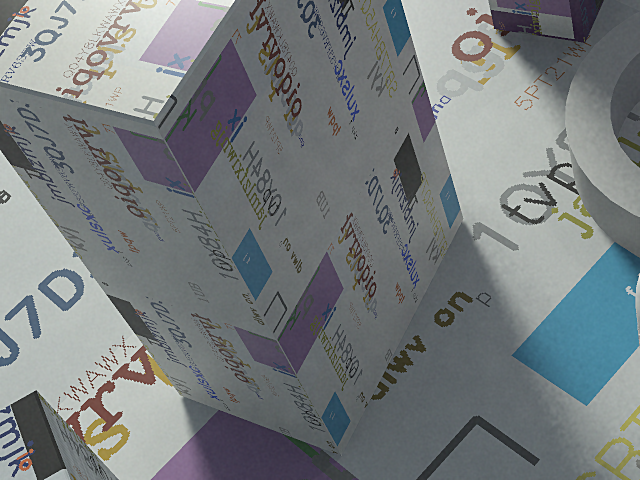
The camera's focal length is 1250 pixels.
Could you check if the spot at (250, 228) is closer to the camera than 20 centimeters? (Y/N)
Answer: N
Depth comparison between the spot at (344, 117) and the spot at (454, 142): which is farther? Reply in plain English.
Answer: That's the spot at (454, 142).
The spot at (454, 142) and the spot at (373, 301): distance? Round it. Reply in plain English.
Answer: roughly 10 centimeters
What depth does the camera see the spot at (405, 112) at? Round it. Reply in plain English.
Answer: 38 centimeters or so.
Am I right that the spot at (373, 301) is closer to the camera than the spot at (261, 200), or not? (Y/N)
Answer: N
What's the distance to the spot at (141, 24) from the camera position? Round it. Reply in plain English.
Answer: 29 centimeters.
